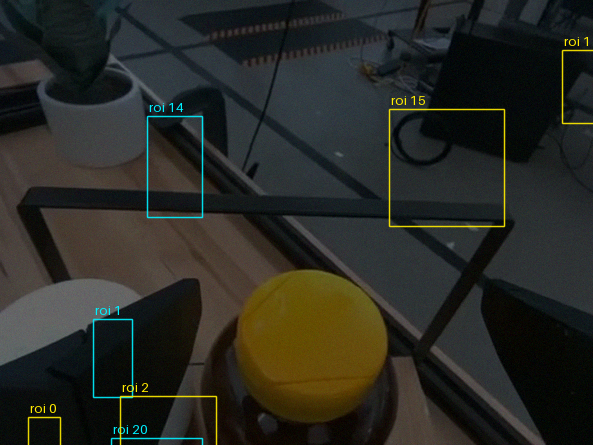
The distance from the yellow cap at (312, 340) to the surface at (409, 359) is 0.174 m.
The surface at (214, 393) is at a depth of 0.133 m.
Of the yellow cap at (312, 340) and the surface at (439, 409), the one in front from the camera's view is the yellow cap at (312, 340).
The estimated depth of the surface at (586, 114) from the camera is 2.588 m.
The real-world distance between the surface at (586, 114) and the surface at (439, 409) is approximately 3.065 m.
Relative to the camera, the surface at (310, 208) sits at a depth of 0.162 m.
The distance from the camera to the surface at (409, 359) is 0.265 m.
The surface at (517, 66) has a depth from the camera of 1.784 m.
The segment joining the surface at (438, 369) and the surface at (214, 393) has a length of 0.215 m.
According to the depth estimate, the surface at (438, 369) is 0.293 m from the camera.
